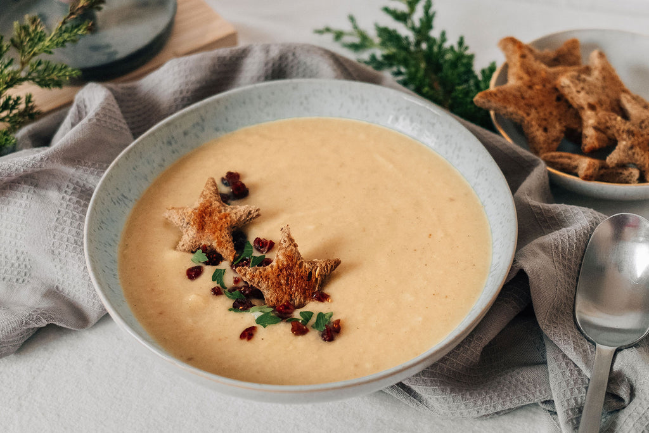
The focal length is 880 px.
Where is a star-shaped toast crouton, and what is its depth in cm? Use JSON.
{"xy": [532, 97], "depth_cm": 47.9}
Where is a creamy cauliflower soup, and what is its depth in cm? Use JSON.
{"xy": [326, 219], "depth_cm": 41.9}
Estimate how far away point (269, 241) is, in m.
0.408
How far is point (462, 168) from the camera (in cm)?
44.0
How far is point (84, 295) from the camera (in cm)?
42.1
